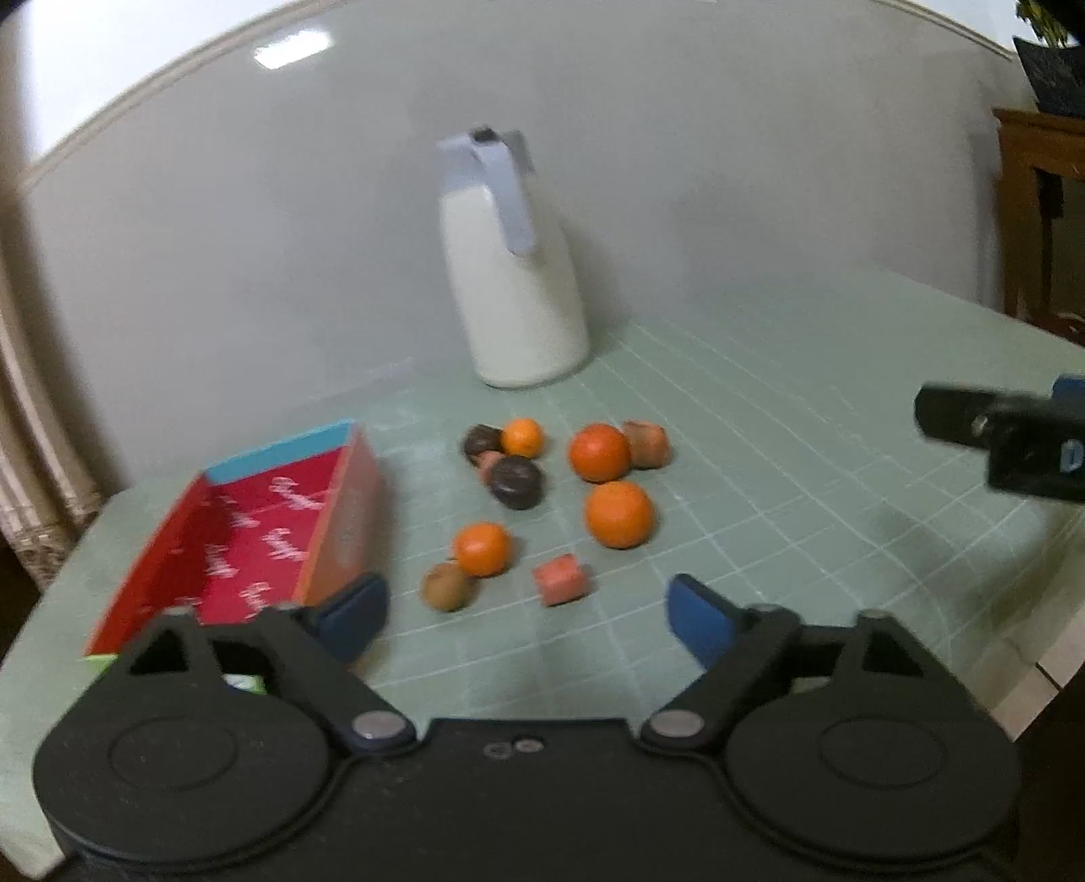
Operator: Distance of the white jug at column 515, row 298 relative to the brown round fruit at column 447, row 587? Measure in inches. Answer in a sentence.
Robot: Taking depth into account, the brown round fruit and the white jug are 11.7in apart.
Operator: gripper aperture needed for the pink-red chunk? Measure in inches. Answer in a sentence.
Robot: The span of the pink-red chunk from edge to edge is 1.0in.
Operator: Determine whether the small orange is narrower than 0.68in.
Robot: No.
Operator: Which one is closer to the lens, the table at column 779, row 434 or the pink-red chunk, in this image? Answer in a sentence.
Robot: Of the pink-red chunk and the table, the one nearer the lens is the pink-red chunk.
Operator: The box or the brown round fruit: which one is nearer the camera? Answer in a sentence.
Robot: In this photo, of the box and the brown round fruit, the one closer to the camera is the brown round fruit.
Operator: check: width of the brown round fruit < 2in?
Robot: Yes.
